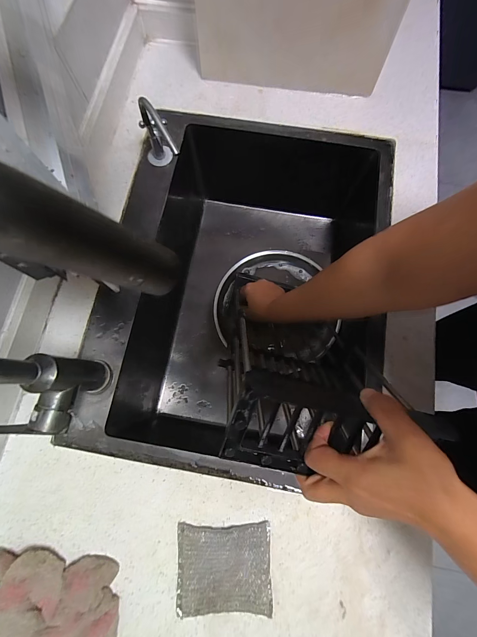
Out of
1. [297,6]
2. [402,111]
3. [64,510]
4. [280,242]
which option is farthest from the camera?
[280,242]

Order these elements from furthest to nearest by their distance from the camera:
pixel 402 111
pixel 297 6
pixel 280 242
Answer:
pixel 280 242, pixel 402 111, pixel 297 6

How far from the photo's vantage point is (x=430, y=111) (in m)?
0.513

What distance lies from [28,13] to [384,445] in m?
0.665

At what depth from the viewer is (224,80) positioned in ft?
1.756

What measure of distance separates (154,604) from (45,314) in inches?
15.85

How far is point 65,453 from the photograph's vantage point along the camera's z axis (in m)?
0.383

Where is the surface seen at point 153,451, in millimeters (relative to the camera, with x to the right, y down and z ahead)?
(-114, 178, 384)

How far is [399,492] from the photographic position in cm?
20.8

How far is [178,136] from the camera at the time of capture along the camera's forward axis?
52.0 centimetres

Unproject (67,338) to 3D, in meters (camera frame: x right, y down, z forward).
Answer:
(-0.254, 0.030, 0.426)

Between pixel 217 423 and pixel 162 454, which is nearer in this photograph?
pixel 162 454

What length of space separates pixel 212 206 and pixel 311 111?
0.949 feet

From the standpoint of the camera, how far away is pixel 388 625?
1.083 ft

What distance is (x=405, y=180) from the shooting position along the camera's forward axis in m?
0.487

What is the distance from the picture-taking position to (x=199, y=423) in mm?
559

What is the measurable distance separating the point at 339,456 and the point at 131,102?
2.153 ft

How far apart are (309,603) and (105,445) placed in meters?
0.309

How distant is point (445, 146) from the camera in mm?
1258

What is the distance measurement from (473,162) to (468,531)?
5.187 ft

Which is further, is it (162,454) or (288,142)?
(288,142)

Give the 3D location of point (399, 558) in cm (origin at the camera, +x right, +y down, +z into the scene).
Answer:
(19.1, 28.6, 34.1)
